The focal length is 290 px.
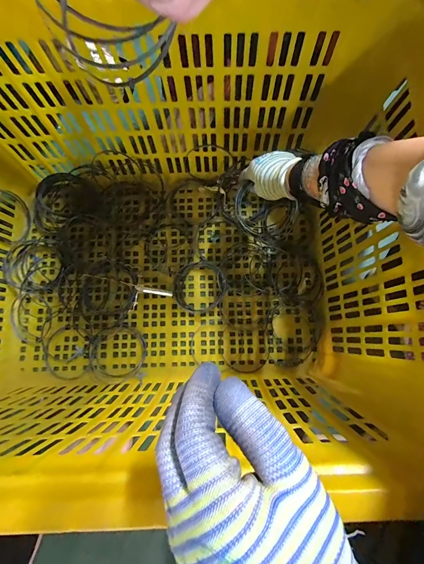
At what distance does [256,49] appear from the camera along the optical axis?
433 millimetres

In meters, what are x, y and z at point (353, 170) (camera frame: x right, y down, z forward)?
(0.155, -0.122, 0.309)

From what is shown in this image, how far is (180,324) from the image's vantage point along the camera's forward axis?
663 millimetres

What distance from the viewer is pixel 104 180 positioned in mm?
712

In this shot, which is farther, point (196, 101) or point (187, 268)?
point (187, 268)

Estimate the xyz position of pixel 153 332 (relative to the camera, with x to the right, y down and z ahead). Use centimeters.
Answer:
(-13.4, 11.7, 66.4)

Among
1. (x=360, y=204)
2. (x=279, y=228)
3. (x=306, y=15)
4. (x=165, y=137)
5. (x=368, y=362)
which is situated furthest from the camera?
(x=279, y=228)

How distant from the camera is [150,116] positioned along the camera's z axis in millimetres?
567

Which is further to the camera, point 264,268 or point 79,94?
point 264,268

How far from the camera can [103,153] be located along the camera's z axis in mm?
660

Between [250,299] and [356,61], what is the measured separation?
462 millimetres

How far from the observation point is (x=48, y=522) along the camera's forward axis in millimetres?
234

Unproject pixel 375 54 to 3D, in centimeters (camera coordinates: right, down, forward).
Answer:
(23.3, -32.4, 40.0)

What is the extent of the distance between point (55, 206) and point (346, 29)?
2.289 feet

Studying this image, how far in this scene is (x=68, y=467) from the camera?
0.28 metres

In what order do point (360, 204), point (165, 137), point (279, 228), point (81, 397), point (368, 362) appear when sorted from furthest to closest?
point (279, 228)
point (165, 137)
point (81, 397)
point (368, 362)
point (360, 204)

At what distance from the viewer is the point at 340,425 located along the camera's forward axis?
345 mm

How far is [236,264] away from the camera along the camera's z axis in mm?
684

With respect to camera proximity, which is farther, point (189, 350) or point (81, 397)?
point (189, 350)

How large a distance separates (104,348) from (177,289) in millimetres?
213

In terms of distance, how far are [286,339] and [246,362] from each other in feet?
0.34

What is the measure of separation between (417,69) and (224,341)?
0.55 metres

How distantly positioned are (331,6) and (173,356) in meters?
0.65
